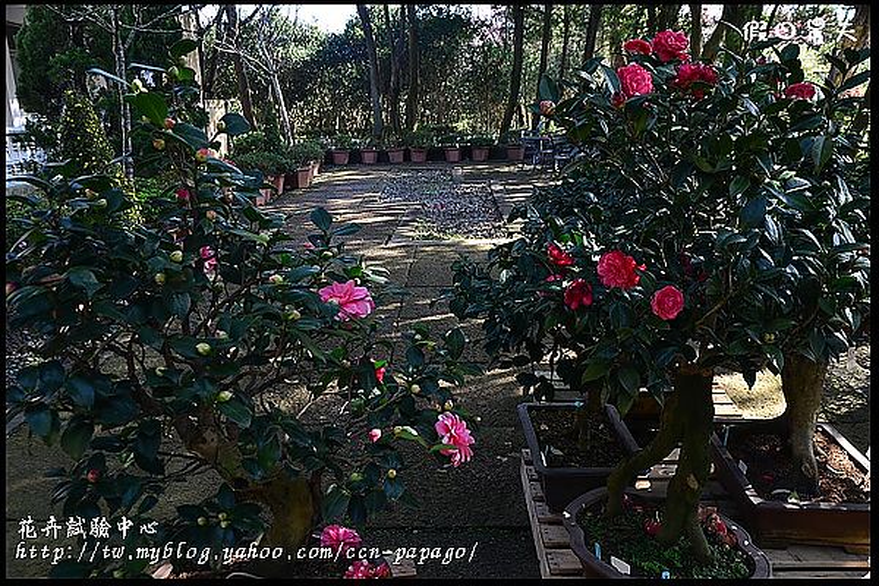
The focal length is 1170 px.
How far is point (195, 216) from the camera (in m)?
2.262
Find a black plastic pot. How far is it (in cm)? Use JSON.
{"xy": [613, 572], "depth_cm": 256.4}
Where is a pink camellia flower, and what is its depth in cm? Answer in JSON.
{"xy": [347, 299], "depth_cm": 227.6}
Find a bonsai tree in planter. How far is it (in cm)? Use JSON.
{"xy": [665, 242], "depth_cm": 250.3}
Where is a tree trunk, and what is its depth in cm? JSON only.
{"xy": [690, 459], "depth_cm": 261.2}
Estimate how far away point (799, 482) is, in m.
3.078
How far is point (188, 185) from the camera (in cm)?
227.2
